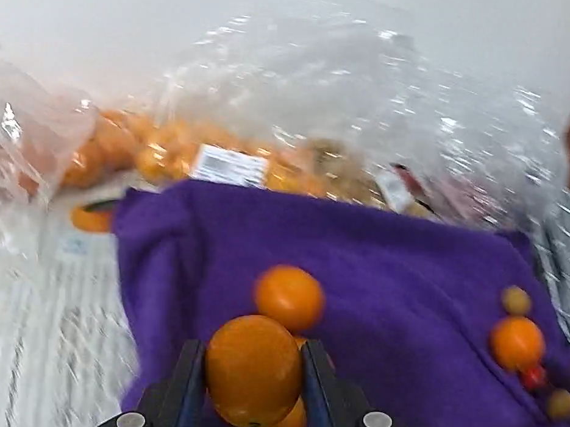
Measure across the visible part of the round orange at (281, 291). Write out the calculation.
Physical size ~ 4.3 cm
Edges: (259, 278), (321, 315)
Size in pixels = sqrt((321 - 259)**2 + (315 - 278)**2) = 72 px
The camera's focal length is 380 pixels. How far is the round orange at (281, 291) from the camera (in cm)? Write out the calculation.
Distance from the camera = focal length * physical size / size in pixels = 380 * 4.3 / 72 = 22.7 cm
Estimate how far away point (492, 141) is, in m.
0.33
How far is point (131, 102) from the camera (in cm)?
31.3
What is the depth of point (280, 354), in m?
0.11
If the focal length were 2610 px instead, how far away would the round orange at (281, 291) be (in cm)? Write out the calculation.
Distance from the camera = focal length * physical size / size in pixels = 2610 * 4.3 / 72 = 155.9 cm
